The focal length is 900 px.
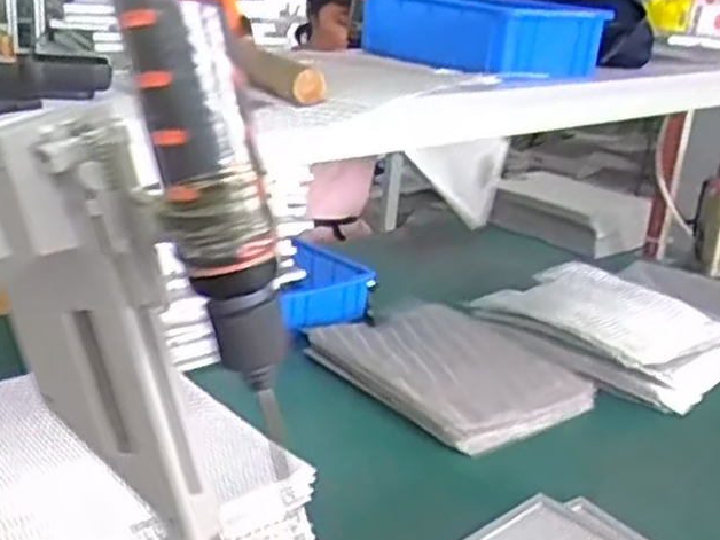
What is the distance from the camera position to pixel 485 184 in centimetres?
192.6

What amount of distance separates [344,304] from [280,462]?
2.006 feet

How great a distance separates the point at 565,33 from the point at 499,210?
3.721ft

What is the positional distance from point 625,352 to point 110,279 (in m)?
1.061

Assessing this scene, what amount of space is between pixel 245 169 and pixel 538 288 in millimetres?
1273

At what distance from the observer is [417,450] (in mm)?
1096

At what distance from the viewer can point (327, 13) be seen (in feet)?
6.010

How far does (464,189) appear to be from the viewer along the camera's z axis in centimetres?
188.2

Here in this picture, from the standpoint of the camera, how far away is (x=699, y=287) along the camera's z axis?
69.67 inches

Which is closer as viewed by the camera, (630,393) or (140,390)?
(140,390)

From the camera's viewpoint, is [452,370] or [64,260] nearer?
[64,260]

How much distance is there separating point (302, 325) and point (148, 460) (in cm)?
102.9

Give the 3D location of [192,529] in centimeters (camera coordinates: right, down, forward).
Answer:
(-6.8, 10.5, 35.8)

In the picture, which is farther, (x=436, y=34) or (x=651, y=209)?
(x=651, y=209)

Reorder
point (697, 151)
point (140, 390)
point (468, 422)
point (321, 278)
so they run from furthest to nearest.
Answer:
point (697, 151), point (321, 278), point (468, 422), point (140, 390)

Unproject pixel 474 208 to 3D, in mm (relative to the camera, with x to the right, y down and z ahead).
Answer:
(231, -125, 1843)

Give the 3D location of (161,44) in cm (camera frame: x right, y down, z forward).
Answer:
(-6.1, -6.9, 27.3)

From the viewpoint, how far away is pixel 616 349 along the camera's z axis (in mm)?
1277

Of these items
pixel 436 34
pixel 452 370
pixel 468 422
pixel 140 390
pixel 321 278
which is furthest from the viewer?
pixel 321 278

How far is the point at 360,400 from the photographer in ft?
3.721

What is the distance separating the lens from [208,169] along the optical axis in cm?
28.6

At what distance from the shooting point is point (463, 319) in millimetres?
1419

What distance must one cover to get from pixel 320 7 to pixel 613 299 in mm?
867
